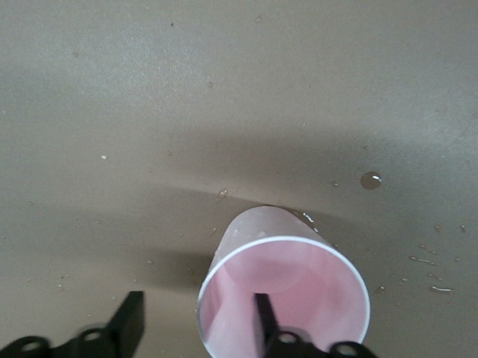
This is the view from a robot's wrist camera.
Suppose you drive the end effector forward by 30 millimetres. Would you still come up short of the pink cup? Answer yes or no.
yes
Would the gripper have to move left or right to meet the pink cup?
right
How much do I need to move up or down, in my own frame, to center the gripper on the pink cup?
21 millimetres up
